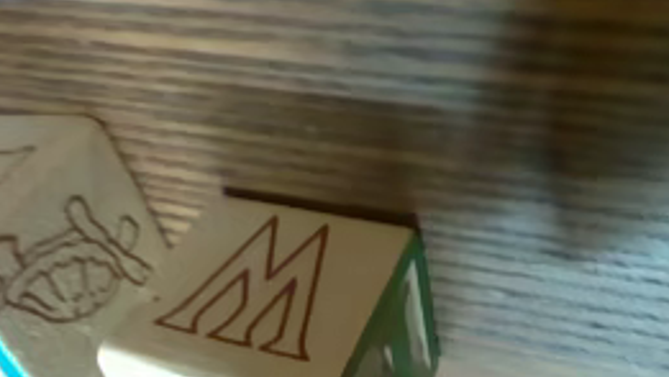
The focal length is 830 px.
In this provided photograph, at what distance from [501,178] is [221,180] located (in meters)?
0.04

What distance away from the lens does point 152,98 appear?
0.376 feet

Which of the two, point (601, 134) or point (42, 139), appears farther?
point (42, 139)

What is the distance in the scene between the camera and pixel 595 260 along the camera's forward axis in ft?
0.33

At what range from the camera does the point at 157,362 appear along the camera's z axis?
3.93 inches

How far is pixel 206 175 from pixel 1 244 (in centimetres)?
2.7

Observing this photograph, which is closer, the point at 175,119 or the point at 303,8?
the point at 303,8

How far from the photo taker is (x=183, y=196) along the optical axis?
0.13 metres

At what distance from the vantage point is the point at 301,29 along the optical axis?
0.10 metres

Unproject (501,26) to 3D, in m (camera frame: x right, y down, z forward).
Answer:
(0.017, -0.017, 0.084)

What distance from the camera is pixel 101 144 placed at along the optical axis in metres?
0.12

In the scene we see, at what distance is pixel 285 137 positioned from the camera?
0.356 ft

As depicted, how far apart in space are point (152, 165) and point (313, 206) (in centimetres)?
2.6

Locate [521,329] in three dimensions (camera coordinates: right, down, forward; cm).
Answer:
(2.6, 2.0, 11.5)

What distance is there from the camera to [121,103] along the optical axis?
11.8cm

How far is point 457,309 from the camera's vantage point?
11.8 centimetres

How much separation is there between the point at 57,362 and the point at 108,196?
24 mm

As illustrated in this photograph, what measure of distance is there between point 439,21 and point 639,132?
24mm

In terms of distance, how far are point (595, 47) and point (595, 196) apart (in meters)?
0.02

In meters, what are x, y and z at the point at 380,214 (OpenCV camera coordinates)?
(0.006, 0.003, 0.111)
